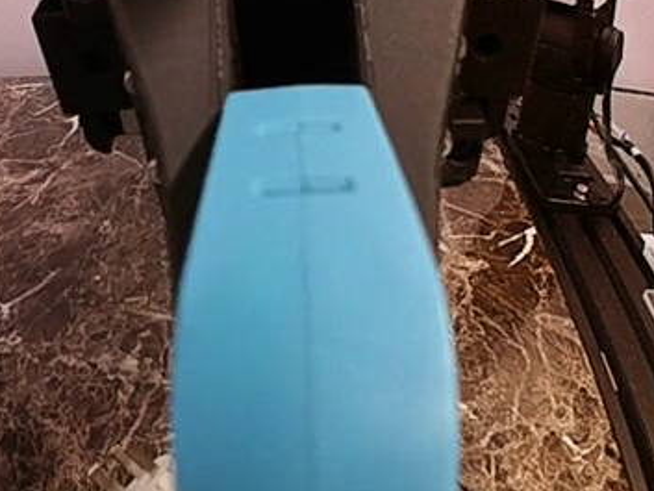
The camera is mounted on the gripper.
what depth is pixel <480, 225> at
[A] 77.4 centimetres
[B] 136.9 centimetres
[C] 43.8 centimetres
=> C
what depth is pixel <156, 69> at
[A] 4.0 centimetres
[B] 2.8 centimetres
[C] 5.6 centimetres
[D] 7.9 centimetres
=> D
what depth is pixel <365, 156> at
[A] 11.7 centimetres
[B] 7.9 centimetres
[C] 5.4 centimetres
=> C
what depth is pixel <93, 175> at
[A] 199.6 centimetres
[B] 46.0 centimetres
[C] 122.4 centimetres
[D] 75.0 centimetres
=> B
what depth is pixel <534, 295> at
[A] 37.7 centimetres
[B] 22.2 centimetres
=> A
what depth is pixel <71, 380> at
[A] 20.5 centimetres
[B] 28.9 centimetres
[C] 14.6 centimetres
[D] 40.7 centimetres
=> B
